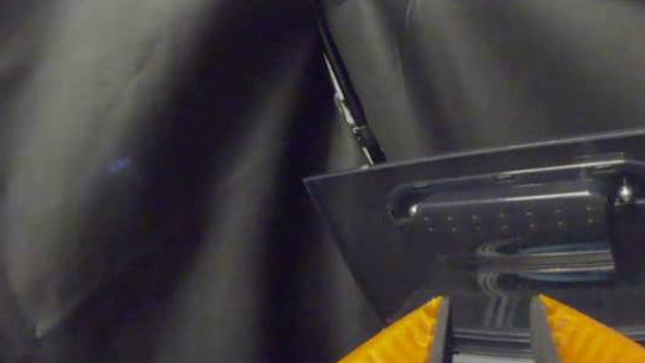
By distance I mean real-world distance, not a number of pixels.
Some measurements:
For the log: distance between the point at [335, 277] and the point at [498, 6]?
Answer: 42.5 cm.
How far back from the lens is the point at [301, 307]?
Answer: 45.6 cm.
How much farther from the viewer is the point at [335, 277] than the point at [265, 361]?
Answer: 9.1 cm.
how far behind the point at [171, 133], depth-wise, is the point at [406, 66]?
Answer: 6.7 cm.
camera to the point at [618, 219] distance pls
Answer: 18.4 cm.
